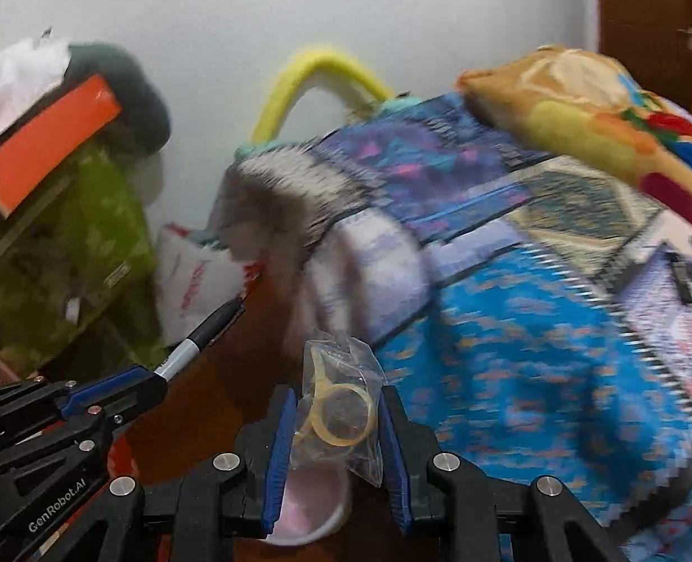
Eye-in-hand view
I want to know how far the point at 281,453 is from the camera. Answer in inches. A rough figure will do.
3 inches

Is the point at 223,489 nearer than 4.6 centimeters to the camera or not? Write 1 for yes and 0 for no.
0

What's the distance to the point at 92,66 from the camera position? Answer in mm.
423 millimeters

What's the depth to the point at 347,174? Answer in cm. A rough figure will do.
36 centimeters

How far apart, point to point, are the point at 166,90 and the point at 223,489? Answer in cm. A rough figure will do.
105 centimeters

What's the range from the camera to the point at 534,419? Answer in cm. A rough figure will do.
22 centimeters

